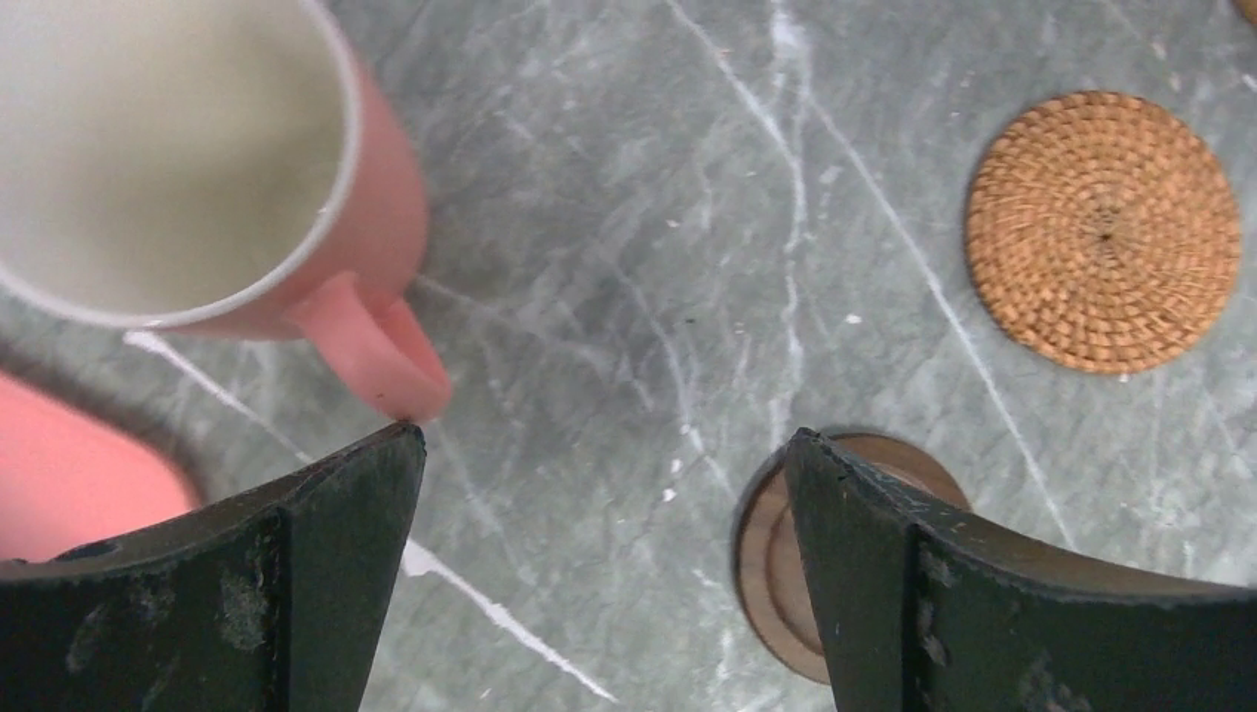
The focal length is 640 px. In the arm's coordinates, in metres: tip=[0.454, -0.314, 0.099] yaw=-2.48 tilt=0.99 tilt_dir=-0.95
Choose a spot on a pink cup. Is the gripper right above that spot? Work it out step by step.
Pink cup: pixel (163, 162)
Spot straight below the gripper: (597, 432)
Error right in the image ≈ -0.118 m
Error up in the image ≈ 0.072 m
Image right, in the arm's axes = (cos(yaw), sin(yaw)) = (cos(-2.48), sin(-2.48)) = (-0.789, -0.614)
Image up, in the arm's axes = (-sin(yaw), cos(yaw)) = (0.614, -0.789)
Move = error right × image right + error up × image up = -0.118 × (-0.789, -0.614) + 0.072 × (0.614, -0.789) = (0.137, 0.016) m
Goal = tip + move = (0.454, -0.314) + (0.137, 0.016) = (0.591, -0.298) m
Distance to move = √(0.137² + 0.016²) = 0.138 m
Lined up (within 0.02 m)? 0.138 ≥ 0.02, so no
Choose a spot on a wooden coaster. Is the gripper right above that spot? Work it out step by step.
Wooden coaster: pixel (774, 600)
Spot straight below the gripper: (597, 432)
Error right in the image ≈ 0.063 m
Error up in the image ≈ -0.058 m
Image right, in the arm's axes = (cos(yaw), sin(yaw)) = (cos(-2.48), sin(-2.48)) = (-0.789, -0.614)
Image up, in the arm's axes = (-sin(yaw), cos(yaw)) = (0.614, -0.789)
Move = error right × image right + error up × image up = 0.063 × (-0.789, -0.614) + (-0.058) × (0.614, -0.789) = (-0.085, 0.007) m
Goal = tip + move = (0.454, -0.314) + (-0.085, 0.007) = (0.369, -0.307) m
Distance to move = √((-0.085)² + 0.007²) = 0.085 m
Lined up (within 0.02 m)? 0.085 ≥ 0.02, so no
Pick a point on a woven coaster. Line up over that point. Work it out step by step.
Woven coaster: pixel (1102, 203)
Spot straight below the gripper: (597, 432)
Error right in the image ≈ 0.189 m
Error up in the image ≈ 0.088 m
Image right, in the arm's axes = (cos(yaw), sin(yaw)) = (cos(-2.48), sin(-2.48)) = (-0.789, -0.614)
Image up, in the arm's axes = (-sin(yaw), cos(yaw)) = (0.614, -0.789)
Move = error right × image right + error up × image up = 0.189 × (-0.789, -0.614) + 0.088 × (0.614, -0.789) = (-0.095, -0.185) m
Goal = tip + move = (0.454, -0.314) + (-0.095, -0.185) = (0.359, -0.499) m
Distance to move = √((-0.095)² + (-0.185)²) = 0.208 m
Lined up before moving (within 0.02 m)? 0.208 ≥ 0.02, so no
